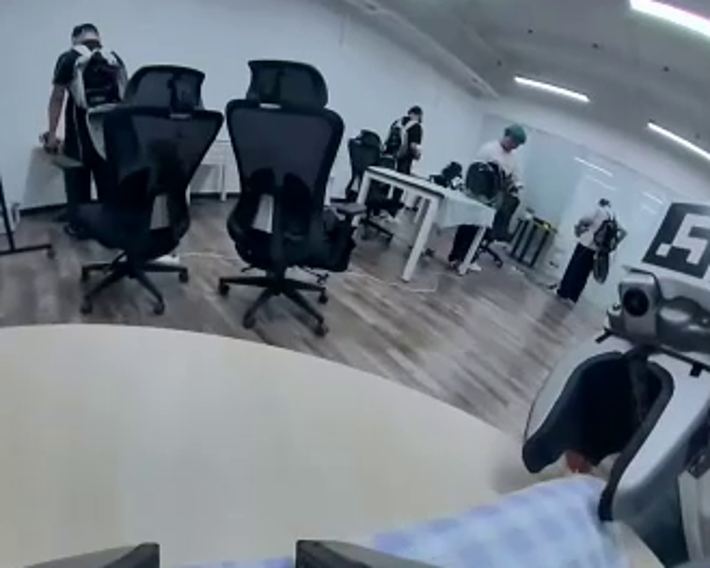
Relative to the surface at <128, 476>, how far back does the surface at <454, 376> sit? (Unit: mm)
approx. 1712 mm
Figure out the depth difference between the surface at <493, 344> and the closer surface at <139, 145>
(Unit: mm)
approx. 1352 mm
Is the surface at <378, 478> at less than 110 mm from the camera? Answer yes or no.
no
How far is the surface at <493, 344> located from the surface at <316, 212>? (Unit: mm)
approx. 1652 mm
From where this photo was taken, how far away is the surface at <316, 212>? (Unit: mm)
approx. 1441 mm
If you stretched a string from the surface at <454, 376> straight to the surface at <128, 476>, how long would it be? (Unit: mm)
approx. 1875 mm
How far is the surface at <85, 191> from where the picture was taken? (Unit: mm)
approx. 1194 mm
